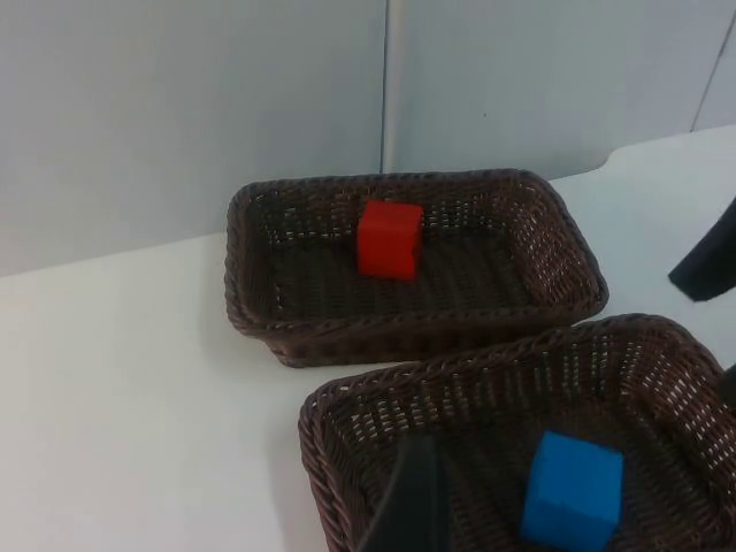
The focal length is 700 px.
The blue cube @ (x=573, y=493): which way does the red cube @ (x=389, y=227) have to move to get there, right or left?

right

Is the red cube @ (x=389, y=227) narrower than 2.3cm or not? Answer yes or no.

no

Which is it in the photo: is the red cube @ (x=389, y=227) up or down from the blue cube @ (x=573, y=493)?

up

